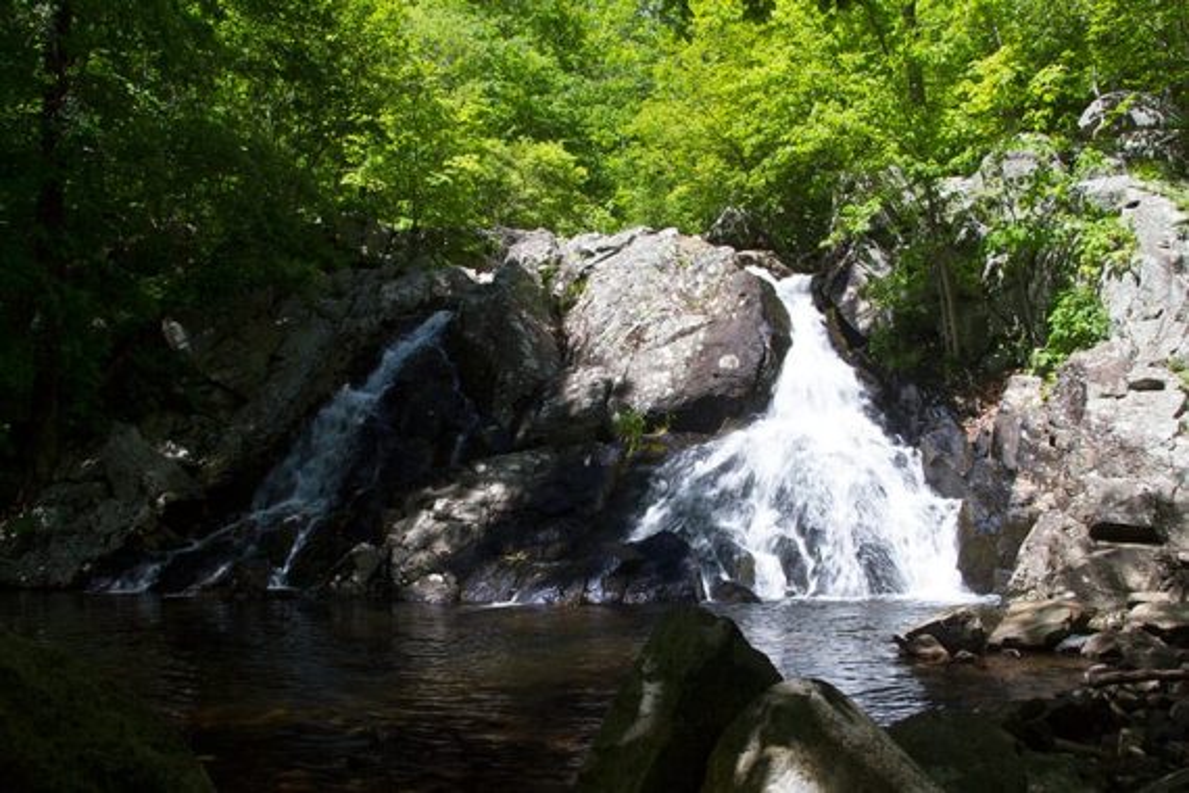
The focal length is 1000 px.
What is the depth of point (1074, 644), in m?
10.344
